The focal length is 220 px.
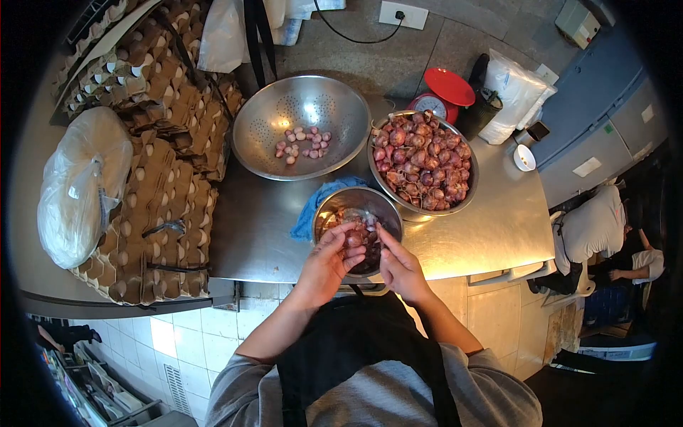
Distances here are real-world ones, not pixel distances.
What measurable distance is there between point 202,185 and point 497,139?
0.950 metres

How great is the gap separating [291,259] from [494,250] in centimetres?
58.5

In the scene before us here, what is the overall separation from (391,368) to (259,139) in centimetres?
60.2

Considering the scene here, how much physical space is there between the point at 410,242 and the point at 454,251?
0.131 metres

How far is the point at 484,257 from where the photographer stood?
0.541 meters

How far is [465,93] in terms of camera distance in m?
0.495

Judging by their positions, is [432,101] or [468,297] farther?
[468,297]

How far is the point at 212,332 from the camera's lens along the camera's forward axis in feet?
3.984

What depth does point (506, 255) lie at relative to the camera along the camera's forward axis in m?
0.546

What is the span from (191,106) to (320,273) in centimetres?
41.9

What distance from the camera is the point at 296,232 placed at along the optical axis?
519 mm

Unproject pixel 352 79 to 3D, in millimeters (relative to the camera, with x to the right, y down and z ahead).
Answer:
(23, -450, 604)

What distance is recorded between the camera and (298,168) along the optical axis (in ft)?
1.941

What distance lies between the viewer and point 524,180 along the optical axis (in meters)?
0.627

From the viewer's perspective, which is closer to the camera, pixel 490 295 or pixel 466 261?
pixel 466 261

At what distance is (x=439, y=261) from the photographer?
0.538 metres

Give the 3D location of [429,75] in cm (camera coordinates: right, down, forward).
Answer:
(23.9, -40.7, 49.0)

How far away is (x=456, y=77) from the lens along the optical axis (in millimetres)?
492

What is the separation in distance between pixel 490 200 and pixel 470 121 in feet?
0.876

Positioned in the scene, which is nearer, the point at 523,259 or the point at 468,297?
the point at 523,259

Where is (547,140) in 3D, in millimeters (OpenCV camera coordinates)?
(814, -317, 548)
